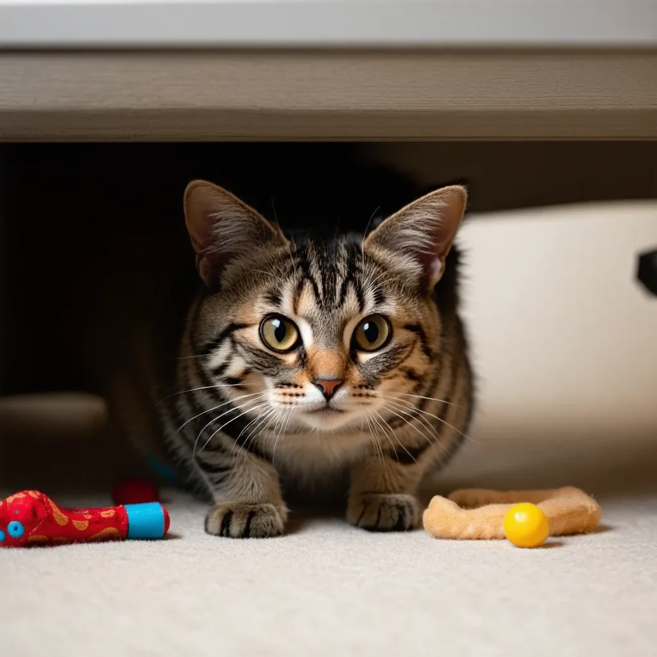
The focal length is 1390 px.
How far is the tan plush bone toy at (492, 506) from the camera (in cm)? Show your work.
Opposite edges: (422, 515), (600, 511)
Real size ≈ 7.4 cm
Size in pixels = sqrt((600 - 422)^2 + (515 - 511)^2) = 178 px
Depth = focal length * real size / size in pixels = 1390 * 7.4 / 178 = 57.8 cm
